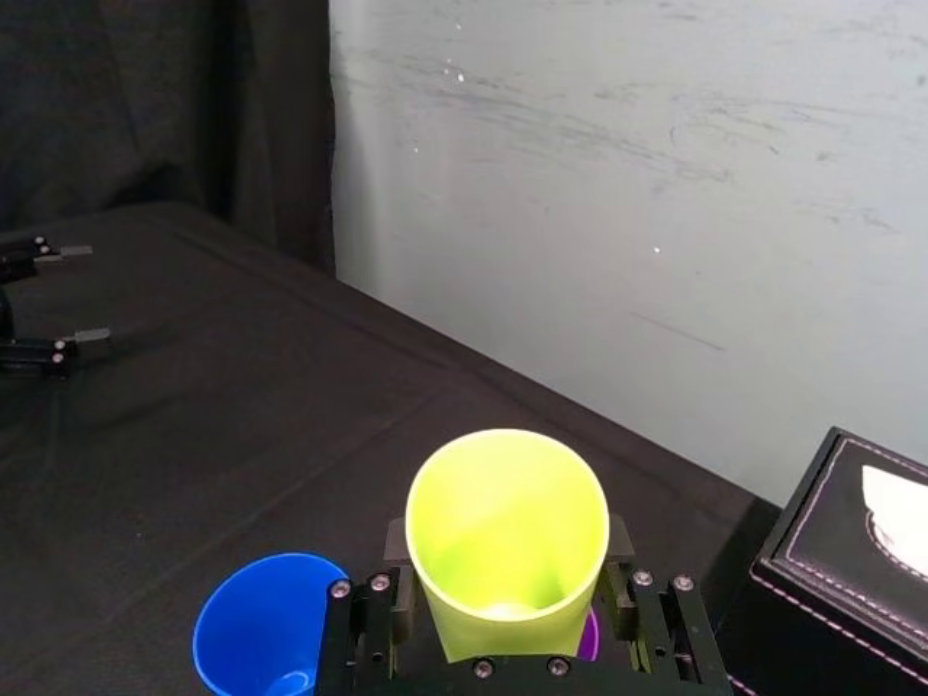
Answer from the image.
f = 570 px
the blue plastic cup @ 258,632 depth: 25.9 centimeters.
